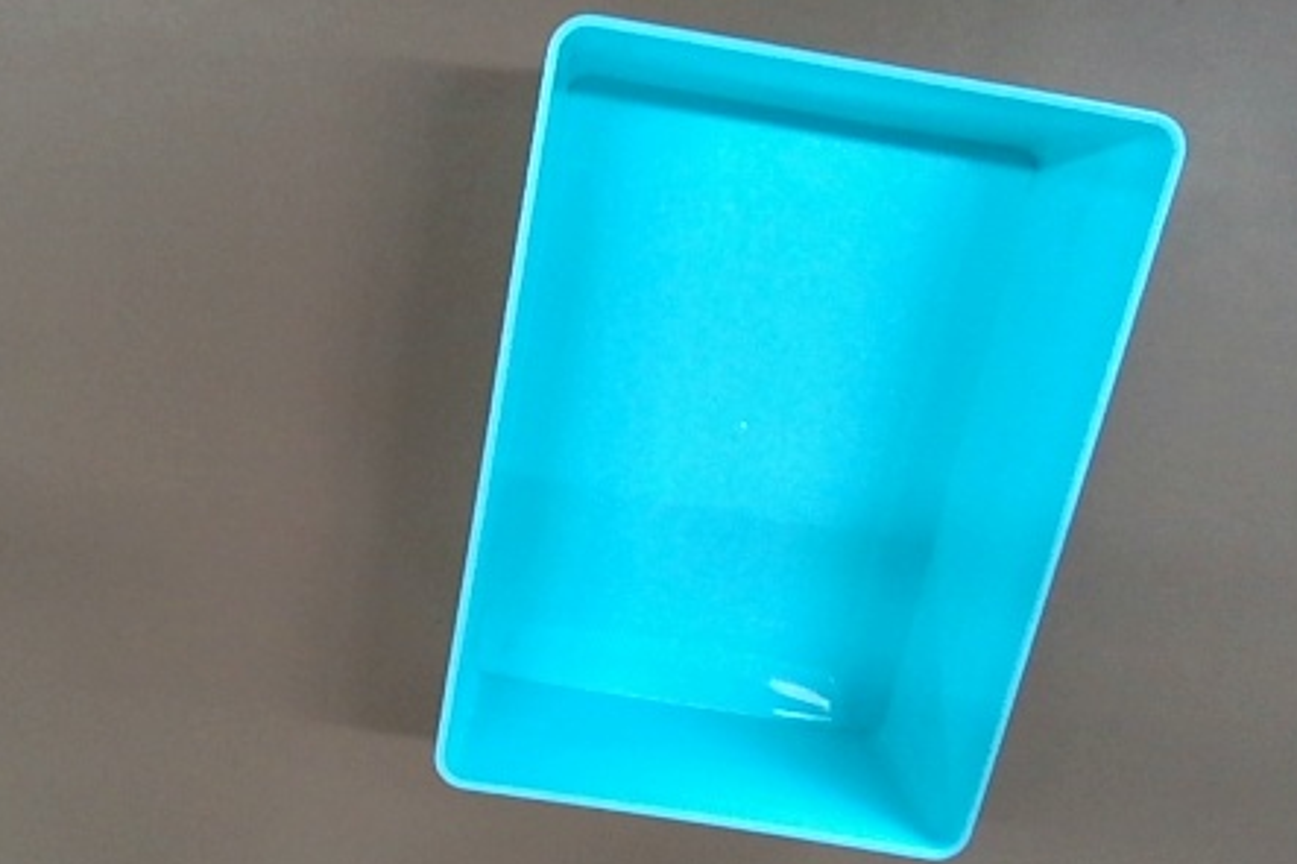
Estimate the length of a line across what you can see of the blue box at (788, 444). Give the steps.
True size ≈ 26.1 cm
Edge pixels: (492, 395), (1075, 492)
Size in pixels = √((1075 - 492)² + (492 - 395)²) = 591 px
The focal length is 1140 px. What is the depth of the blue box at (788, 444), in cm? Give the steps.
Distance from the camera = focal length · true size / size in pixels = 1140 · 26.1 / 591 = 50.3 cm
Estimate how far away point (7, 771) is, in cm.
62.1
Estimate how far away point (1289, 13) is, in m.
0.496
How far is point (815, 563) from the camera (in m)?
0.574
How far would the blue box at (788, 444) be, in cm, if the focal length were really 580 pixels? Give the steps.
Distance from the camera = focal length · true size / size in pixels = 580 · 26.1 / 591 = 25.6 cm
